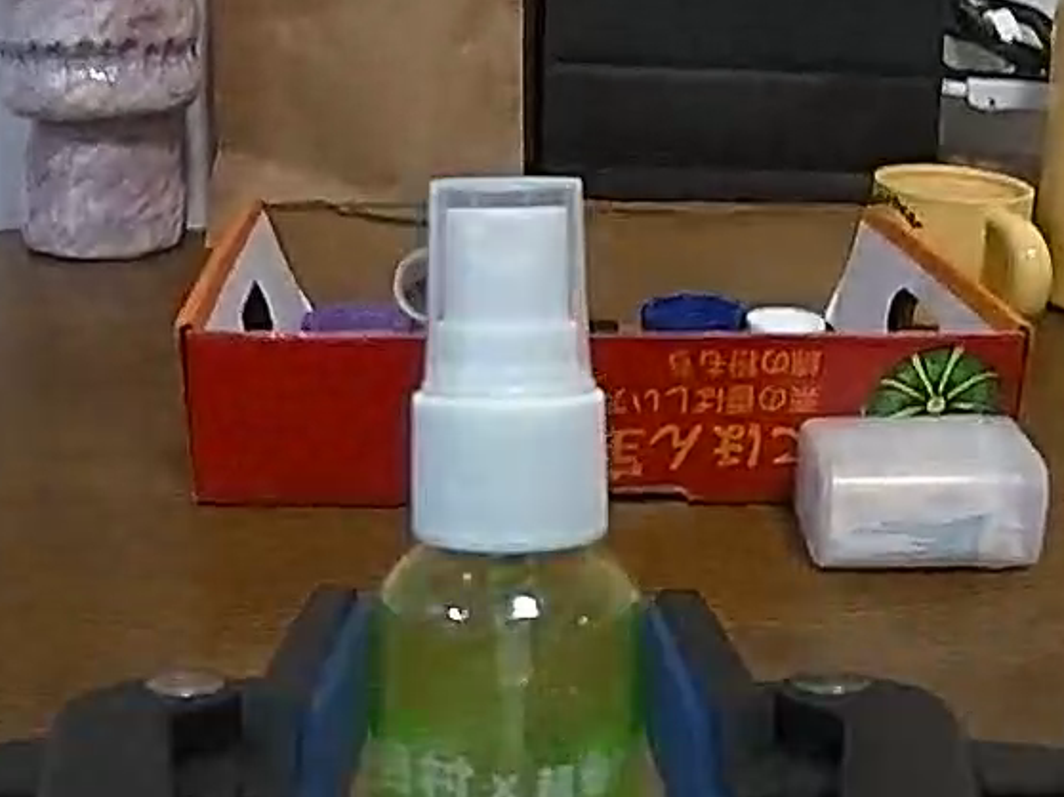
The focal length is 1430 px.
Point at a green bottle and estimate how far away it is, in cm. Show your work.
Position in the image: (504, 761)
Edge pixels: (380, 597), (635, 597)
Span in pixels = 635 − 380 = 255 px
Real span ≈ 2.8 cm
Distance = focal length × real span ÷ span in pixels = 1430 × 2.8 ÷ 255 = 15.7 cm
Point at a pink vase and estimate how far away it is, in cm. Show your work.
Position in the image: (102, 29)
Edge pixels: (4, 67), (201, 67)
Span in pixels = 201 − 4 = 197 px
Real span ≈ 12.5 cm
Distance = focal length × real span ÷ span in pixels = 1430 × 12.5 ÷ 197 = 90.7 cm
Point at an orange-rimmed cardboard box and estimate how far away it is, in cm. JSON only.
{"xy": [292, 416], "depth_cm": 52.6}
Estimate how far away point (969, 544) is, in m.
0.48
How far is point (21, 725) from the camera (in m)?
0.39
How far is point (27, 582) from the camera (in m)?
0.47
